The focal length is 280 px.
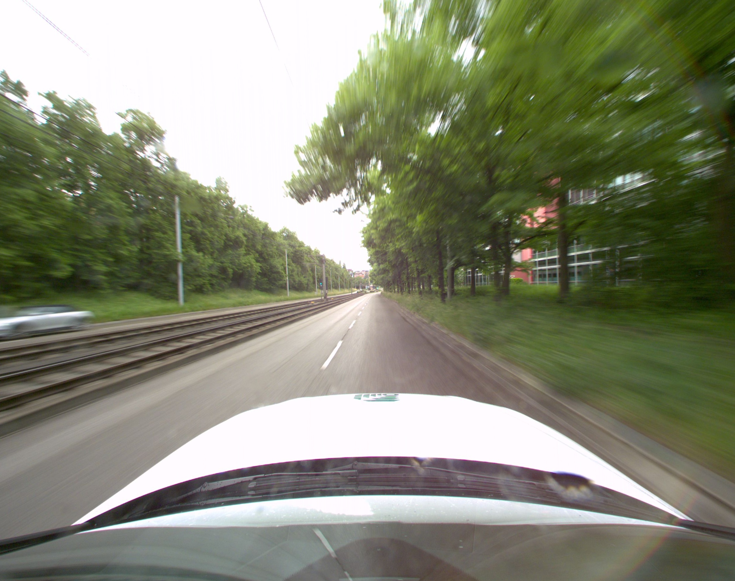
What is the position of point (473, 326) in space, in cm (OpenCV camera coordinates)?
(242, 89, 658)

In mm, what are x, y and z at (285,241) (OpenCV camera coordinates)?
(-23894, -12847, 75501)

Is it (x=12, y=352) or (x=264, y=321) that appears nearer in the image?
(x=12, y=352)

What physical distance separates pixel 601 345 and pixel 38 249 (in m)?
28.0

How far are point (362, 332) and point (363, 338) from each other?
119 centimetres

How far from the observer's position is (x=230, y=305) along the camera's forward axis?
3449 centimetres

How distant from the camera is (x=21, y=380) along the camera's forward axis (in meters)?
5.12

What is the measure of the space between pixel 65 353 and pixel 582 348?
12174 mm

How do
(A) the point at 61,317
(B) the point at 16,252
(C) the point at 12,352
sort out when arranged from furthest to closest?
1. (B) the point at 16,252
2. (A) the point at 61,317
3. (C) the point at 12,352

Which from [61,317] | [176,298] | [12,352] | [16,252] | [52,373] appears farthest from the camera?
[176,298]

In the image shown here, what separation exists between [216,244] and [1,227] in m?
23.4

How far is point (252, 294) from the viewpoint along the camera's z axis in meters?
45.7

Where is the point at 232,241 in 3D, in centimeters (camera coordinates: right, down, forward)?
(-2113, -711, 4151)

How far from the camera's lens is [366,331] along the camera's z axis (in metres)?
10.6

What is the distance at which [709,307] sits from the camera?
8.38 meters

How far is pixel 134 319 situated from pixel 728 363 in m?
27.3

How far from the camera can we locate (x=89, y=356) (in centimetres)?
720

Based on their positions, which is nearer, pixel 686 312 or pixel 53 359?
pixel 53 359

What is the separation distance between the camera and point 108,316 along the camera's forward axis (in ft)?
61.7

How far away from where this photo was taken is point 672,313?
8493 millimetres

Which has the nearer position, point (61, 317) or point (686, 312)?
point (686, 312)

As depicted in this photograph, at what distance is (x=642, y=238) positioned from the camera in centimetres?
983

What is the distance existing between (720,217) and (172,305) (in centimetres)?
3397
